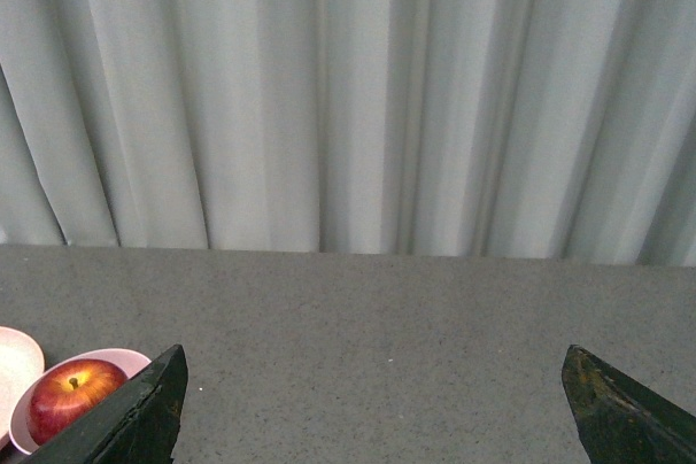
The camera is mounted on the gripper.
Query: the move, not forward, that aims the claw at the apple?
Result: Left 8.5 inches; down 8.3 inches.
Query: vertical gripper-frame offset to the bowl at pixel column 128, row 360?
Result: Down 9.7 inches.
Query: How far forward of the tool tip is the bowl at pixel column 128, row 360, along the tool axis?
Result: 10.2 inches.
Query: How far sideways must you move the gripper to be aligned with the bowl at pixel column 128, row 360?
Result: Left 8.2 inches.
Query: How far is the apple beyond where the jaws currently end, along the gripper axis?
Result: 7.6 inches.
